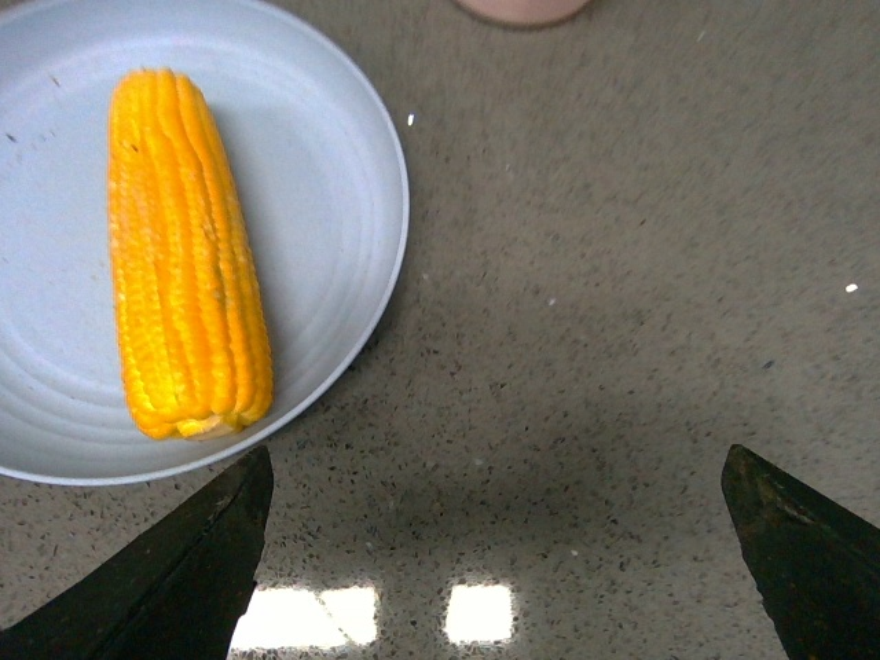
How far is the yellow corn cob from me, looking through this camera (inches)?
Roughly 7.3 in.

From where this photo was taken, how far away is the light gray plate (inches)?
About 10.2 in from the camera.

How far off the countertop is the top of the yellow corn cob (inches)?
It reaches 2.1 in.

